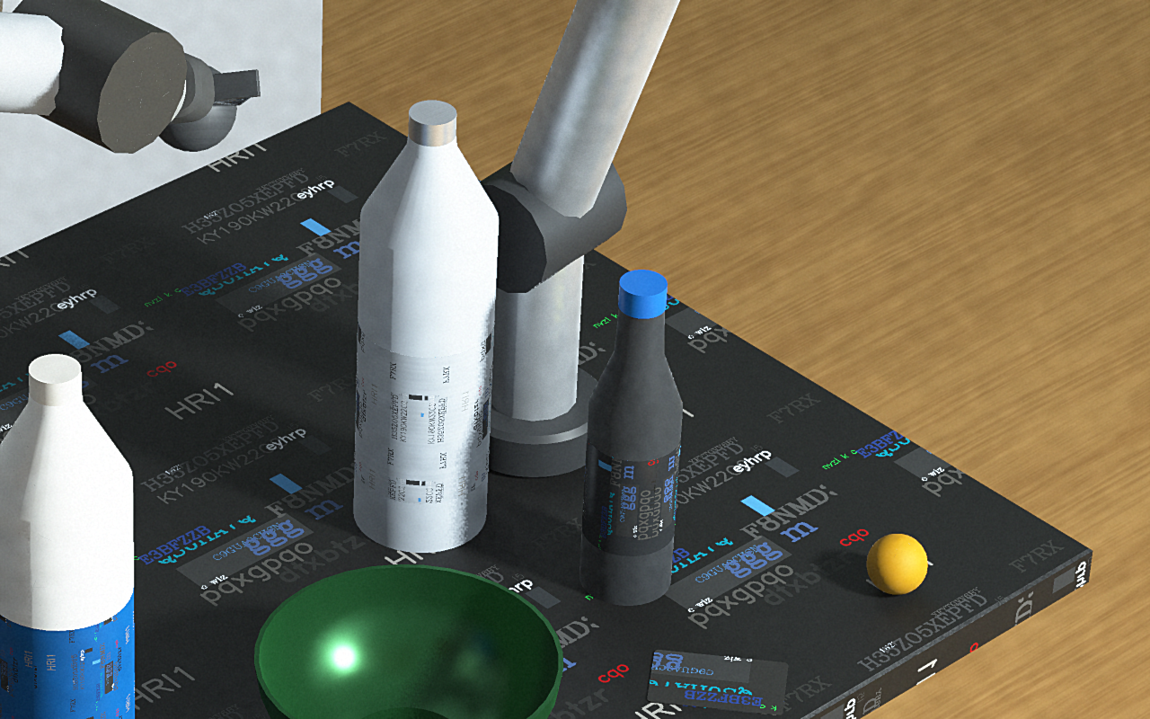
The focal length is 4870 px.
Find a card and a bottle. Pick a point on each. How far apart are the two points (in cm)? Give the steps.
Card: at (718, 682), depth ≈ 309.1 cm
Bottle: at (425, 344), depth ≈ 309.9 cm
Difference in the image plane ≈ 28.4 cm
Depth difference = 309.9 − 309.1 = 0.8 cm
Total distance = √(difference in the image plane² + depth difference²) = √(28.4² + 0.8²) = 28.4 cm
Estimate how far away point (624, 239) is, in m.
4.947
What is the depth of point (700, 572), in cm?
318.8
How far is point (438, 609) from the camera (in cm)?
306.5
